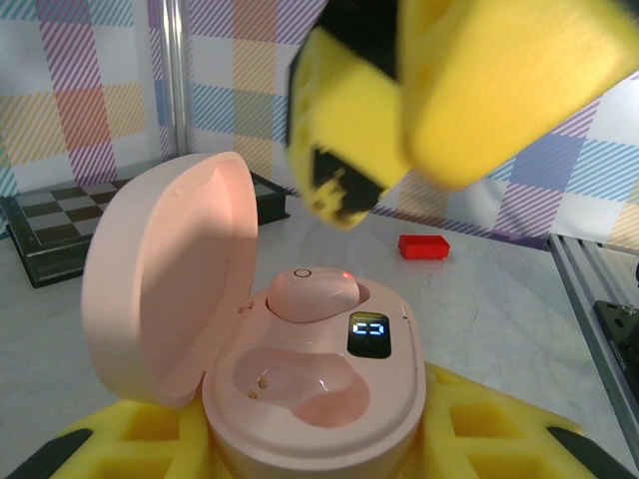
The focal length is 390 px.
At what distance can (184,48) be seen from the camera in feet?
2.449

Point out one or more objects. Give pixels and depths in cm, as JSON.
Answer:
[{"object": "open pink charging case", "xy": [319, 404], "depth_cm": 6.5}]

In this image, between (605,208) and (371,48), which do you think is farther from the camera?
(605,208)

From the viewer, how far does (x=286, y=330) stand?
0.262 feet

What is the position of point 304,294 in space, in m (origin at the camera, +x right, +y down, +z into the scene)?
(-0.002, 0.012, 0.088)

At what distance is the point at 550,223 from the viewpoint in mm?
666

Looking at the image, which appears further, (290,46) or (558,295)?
(290,46)

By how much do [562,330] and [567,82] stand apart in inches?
18.08

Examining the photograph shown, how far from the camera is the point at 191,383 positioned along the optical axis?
0.223 feet

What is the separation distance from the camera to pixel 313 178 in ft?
0.387

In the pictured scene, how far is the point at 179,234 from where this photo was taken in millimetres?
76

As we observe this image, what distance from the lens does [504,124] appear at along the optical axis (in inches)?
2.55

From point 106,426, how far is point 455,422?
0.187 ft

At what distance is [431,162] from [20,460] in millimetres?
331

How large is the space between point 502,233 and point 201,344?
71.7cm

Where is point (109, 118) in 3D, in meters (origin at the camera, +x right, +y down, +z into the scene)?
(-0.347, -0.208, 0.660)

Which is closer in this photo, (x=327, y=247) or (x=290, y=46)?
(x=327, y=247)

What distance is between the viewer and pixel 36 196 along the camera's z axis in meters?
0.531
